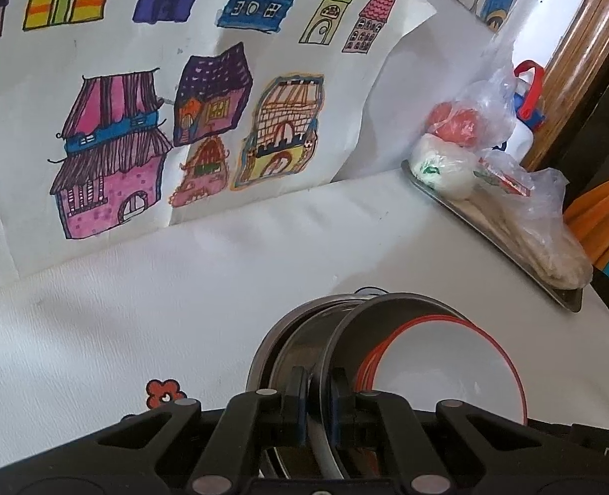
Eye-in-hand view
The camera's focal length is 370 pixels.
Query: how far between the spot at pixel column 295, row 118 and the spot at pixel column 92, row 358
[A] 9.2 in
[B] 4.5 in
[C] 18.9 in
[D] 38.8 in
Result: [A]
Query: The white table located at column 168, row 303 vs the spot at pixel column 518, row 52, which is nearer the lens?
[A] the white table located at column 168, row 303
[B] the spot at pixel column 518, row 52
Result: [A]
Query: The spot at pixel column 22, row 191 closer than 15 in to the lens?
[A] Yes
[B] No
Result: [A]
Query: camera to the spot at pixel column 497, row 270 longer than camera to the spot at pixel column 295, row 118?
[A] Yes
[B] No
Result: [A]
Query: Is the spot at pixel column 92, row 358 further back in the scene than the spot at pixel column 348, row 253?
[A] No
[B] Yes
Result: [A]
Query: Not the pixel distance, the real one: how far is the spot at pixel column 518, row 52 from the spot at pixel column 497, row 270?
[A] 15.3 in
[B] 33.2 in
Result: [A]
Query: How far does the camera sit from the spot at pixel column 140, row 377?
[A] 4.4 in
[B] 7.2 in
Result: [B]
